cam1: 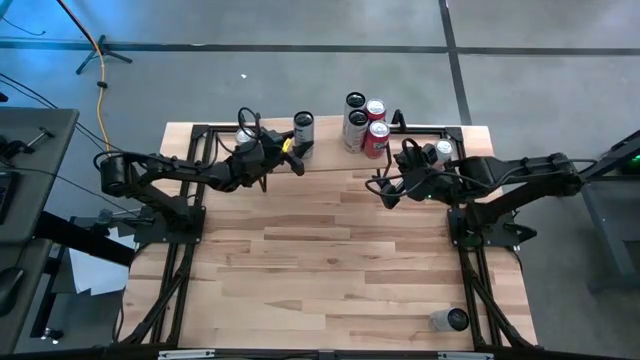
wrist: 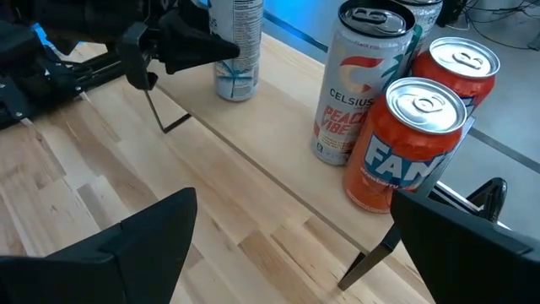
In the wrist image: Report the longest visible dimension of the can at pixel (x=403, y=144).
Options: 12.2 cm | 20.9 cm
12.2 cm
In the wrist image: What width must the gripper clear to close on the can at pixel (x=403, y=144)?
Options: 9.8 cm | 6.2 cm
6.2 cm
